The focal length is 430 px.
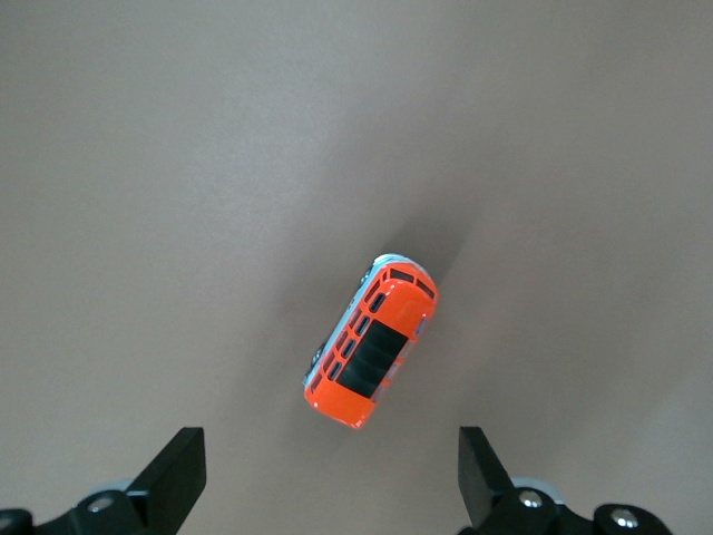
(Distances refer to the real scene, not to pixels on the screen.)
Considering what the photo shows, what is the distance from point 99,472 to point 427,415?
268 millimetres

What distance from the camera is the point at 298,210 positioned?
320 mm

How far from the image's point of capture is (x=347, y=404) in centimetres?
29.3

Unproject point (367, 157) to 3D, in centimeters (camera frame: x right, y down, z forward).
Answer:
(0.5, -8.4, 31.7)

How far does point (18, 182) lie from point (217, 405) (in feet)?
0.704

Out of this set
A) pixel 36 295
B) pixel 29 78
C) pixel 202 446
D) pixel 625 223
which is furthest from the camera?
pixel 625 223

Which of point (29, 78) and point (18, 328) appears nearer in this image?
point (29, 78)

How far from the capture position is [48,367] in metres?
0.324

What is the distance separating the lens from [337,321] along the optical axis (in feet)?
1.104

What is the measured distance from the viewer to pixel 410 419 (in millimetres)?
357

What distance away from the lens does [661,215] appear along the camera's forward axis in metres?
0.344

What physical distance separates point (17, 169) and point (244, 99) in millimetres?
166

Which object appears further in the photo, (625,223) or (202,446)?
(625,223)

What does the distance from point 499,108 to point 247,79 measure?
0.184m

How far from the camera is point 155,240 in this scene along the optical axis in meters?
0.315

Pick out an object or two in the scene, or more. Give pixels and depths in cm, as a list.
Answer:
- bus (371, 343): 28.4 cm

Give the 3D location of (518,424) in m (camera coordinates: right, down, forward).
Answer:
(0.135, 0.129, 0.366)

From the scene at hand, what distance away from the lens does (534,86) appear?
0.318m
